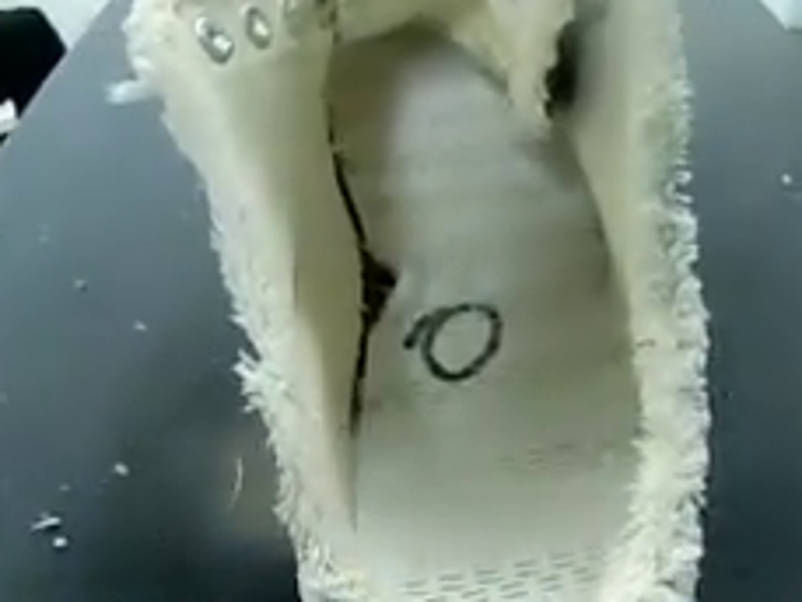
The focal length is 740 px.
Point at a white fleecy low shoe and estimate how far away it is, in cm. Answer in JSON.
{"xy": [443, 446], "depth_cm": 15.8}
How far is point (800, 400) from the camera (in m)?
0.176
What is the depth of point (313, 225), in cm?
15.9
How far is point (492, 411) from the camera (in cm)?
16.3
